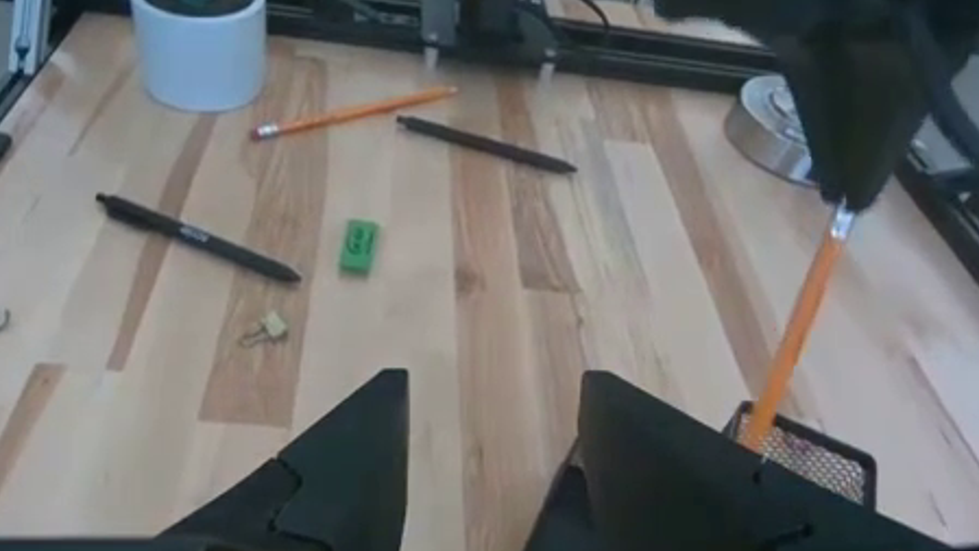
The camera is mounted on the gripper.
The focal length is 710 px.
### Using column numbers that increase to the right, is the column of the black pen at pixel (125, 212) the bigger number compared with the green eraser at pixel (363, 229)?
no

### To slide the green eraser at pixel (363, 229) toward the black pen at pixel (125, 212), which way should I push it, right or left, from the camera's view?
left

